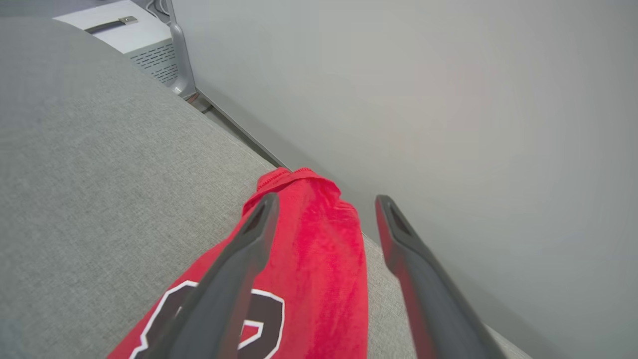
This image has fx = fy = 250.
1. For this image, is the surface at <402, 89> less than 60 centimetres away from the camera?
yes
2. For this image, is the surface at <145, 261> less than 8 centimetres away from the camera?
no
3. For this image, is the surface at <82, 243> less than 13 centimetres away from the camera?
no
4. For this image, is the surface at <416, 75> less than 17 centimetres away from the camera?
no
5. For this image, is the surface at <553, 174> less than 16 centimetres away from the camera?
no
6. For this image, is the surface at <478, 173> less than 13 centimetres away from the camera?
no
